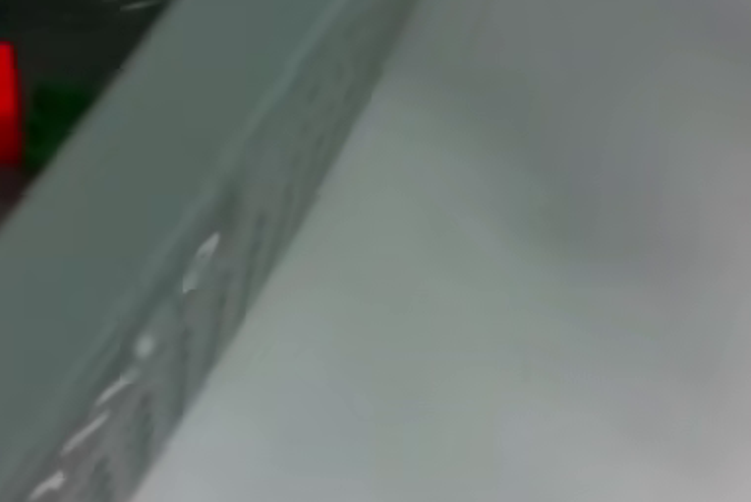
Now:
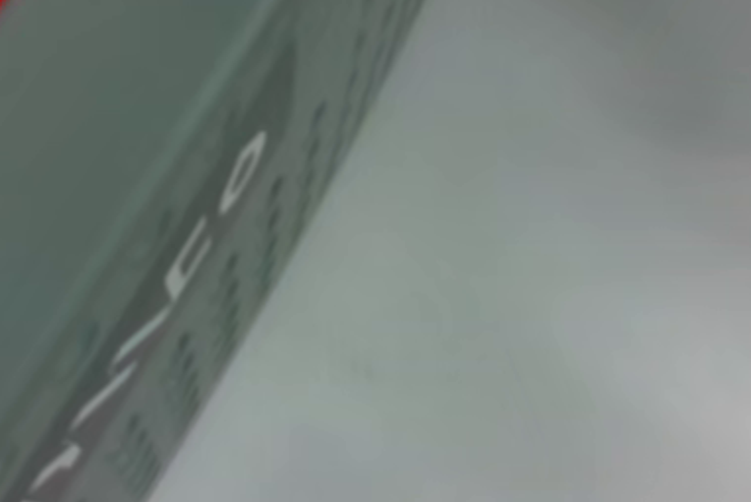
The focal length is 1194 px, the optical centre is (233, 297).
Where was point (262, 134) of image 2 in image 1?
[215, 235]
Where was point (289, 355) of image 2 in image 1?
[226, 420]
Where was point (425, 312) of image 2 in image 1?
[345, 387]
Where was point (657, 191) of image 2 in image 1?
[544, 293]
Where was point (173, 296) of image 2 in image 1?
[143, 358]
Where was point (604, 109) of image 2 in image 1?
[501, 221]
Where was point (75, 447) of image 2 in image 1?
[61, 474]
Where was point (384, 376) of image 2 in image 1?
[307, 442]
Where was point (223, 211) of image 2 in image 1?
[183, 293]
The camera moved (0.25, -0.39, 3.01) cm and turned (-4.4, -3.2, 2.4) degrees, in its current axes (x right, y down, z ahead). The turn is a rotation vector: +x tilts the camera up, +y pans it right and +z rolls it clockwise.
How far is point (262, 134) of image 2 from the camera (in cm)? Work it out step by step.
Match in image 1: (215, 235)
Lens distortion: small
Without the rotation = (215, 235) rotated by (4.4, 3.2, -2.4) degrees = (277, 142)
Shift in x = 277 - 262 = 15 px
Pixels from centre = 277 - 233 = 44 px
Depth = (focal length * move right - pixels from centre * move ahead) / shift = (1194 * 0.25 - 44 * 3.01) / 15 = (298.5 - 132.44) / 15 = 166.06 / 15 = 11.1 cm
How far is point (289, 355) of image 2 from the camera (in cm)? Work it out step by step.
Match in image 1: (226, 420)
Lens distortion: small
Without the rotation = (226, 420) rotated by (4.4, 3.2, -2.4) degrees = (296, 327)
Shift in y = 327 - 355 = -28 px
Pixels from centre = 327 - 297 = 30 px
Depth = (focal length * move down - pixels from centre * move ahead) / shift = (1194 * (-0.39) - 30 * 3.01) / (-28) = (-465.66 - 90.3) / (-28) = -555.96 / (-28) = 19.9 cm
